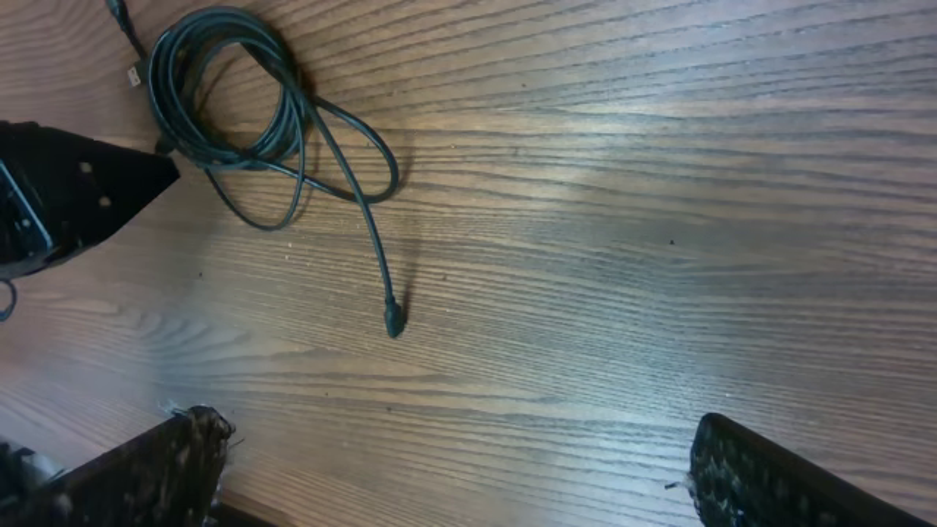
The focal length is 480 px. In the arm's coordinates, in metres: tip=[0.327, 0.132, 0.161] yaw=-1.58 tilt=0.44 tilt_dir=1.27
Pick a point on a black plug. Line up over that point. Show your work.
Black plug: pixel (396, 316)
Going straight down, the gripper lands at: (601, 238)
Gap right in the picture ≈ -0.125 m
Gap up in the picture ≈ -0.067 m
Picture right, in the arm's axes = (cos(yaw), sin(yaw)) = (cos(-1.58), sin(-1.58)) = (-0.009, -1.000)
Picture up, in the arm's axes = (-sin(yaw), cos(yaw)) = (1.000, -0.009)
Move = gap right × picture right + gap up × picture up = -0.125 × (-0.009, -1.000) + (-0.067) × (1.000, -0.009) = (-0.066, 0.126) m
Goal = tip + move = (0.327, 0.132) + (-0.066, 0.126) = (0.261, 0.258) m
Distance to move = √((-0.066)² + 0.126²) = 0.142 m
Already lined up (within 0.02 m)? 0.142 ≥ 0.02, so no
